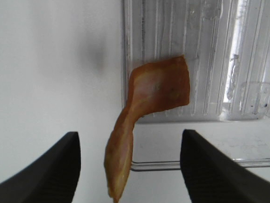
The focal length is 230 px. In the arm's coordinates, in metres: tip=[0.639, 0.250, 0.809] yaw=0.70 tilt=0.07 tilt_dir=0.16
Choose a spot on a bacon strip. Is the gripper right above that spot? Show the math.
Bacon strip: at (154, 92)
Where the gripper would land: (128, 140)
Offset right in the image ≈ 0.025 m
Offset up in the image ≈ -0.001 m
Image right, in the arm's axes = (cos(yaw), sin(yaw)) = (cos(0.70), sin(0.70)) = (0.765, 0.644)
Image up, in the arm's axes = (-sin(yaw), cos(yaw)) = (-0.644, 0.765)
Move = offset right × image right + offset up × image up = 0.025 × (0.765, 0.644) + (-0.001) × (-0.644, 0.765) = (0.020, 0.015) m
New position = tip + move = (0.639, 0.250) + (0.020, 0.015) = (0.659, 0.265) m
Distance to move = √(0.020² + 0.015²) = 0.025 m
Lined up (within 0.02 m)? 0.025 ≥ 0.02, so no
